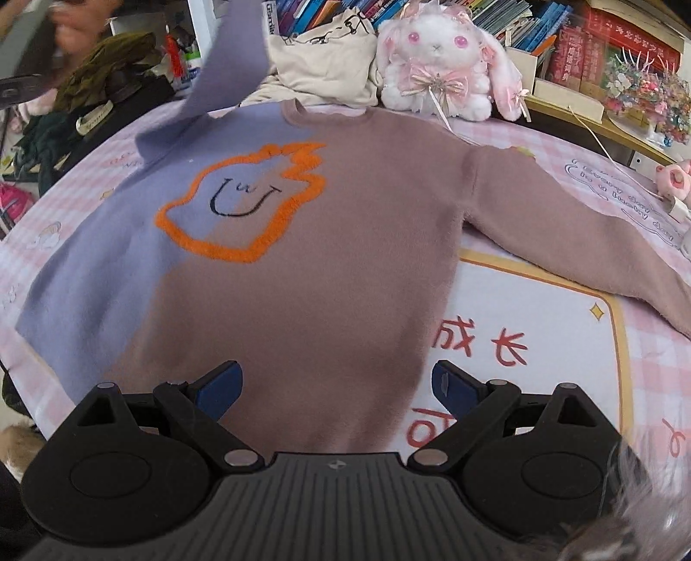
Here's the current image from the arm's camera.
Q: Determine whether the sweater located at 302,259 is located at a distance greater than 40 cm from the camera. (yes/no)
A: No
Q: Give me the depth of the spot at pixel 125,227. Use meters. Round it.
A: Approx. 0.27 m
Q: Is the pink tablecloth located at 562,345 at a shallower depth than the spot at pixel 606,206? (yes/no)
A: Yes
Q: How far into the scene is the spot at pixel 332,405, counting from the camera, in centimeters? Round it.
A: Approx. 16 cm
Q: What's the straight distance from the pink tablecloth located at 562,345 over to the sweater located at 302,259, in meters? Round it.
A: Approx. 0.19 m
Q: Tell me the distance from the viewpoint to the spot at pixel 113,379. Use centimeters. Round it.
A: Approx. 17 cm
